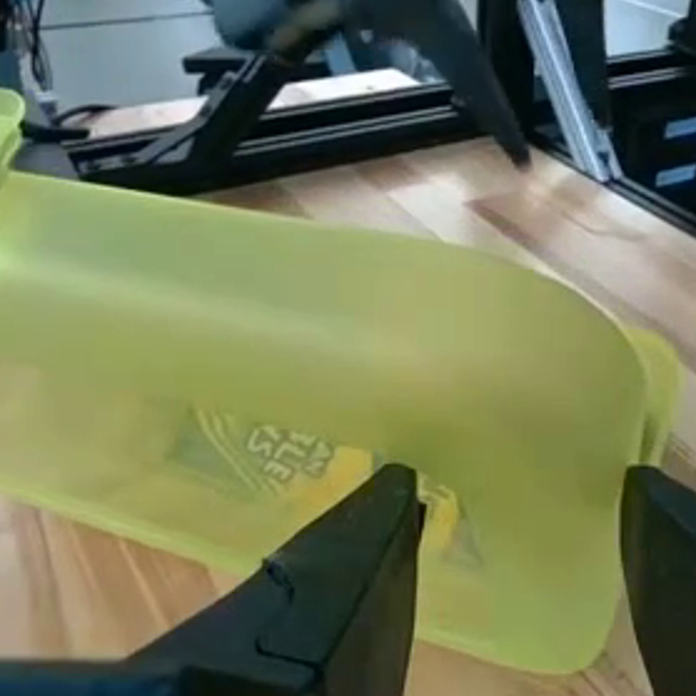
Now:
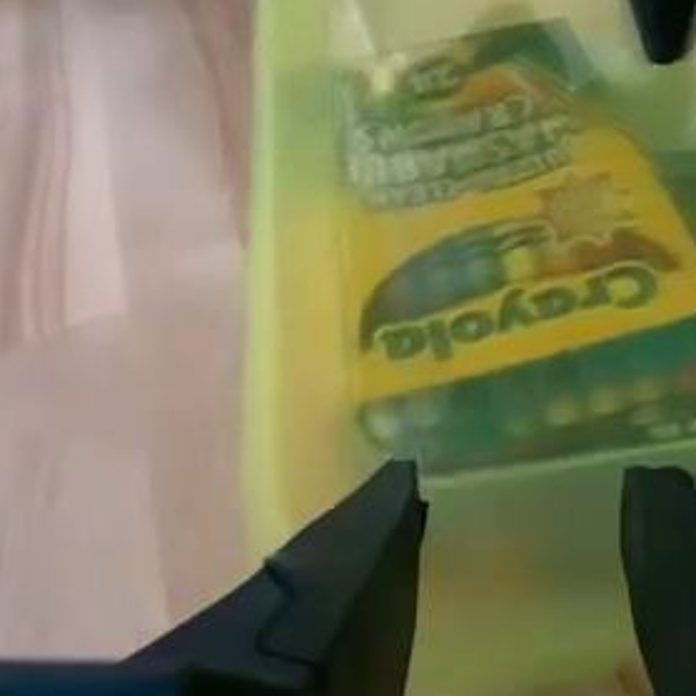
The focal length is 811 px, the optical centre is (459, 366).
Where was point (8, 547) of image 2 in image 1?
out of view
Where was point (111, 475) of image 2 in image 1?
out of view
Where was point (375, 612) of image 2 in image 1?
on the gripper
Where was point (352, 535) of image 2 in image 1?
on the gripper
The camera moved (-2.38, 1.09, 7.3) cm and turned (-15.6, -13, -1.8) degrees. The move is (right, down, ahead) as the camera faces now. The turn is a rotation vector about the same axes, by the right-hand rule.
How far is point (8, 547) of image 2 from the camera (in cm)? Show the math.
Same point in image 1: out of view, so can't triangulate
Depth by eye ≈ 16.9 cm
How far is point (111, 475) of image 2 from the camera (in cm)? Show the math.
Same point in image 1: out of view, so can't triangulate
Depth by eye ≈ 17.8 cm
